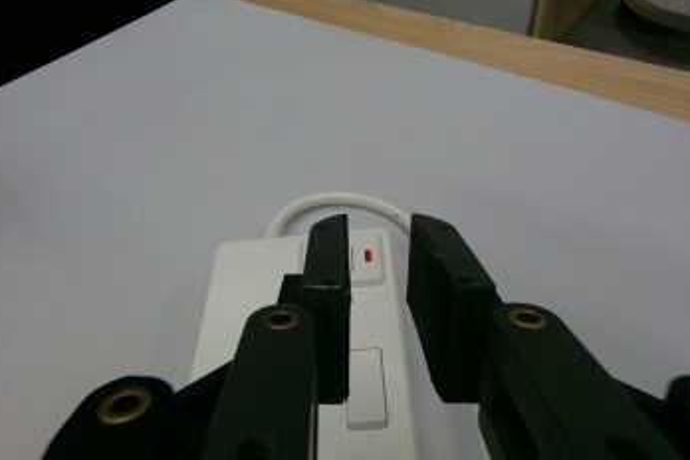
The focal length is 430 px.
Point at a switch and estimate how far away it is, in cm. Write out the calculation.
Position in the image: (367, 395)
Opposite edges: (367, 349), (367, 429)
Apparent size = 429 − 349 = 80 px
Physical size ≈ 2.8 cm
Distance = focal length × physical size / apparent size = 430 × 2.8 / 80 = 15.1 cm
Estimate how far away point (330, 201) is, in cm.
25.0
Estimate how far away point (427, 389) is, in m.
0.178
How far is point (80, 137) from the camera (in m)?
0.337
